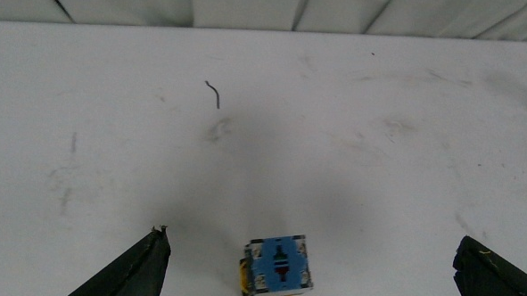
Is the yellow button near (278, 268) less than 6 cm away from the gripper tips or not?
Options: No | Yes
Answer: No
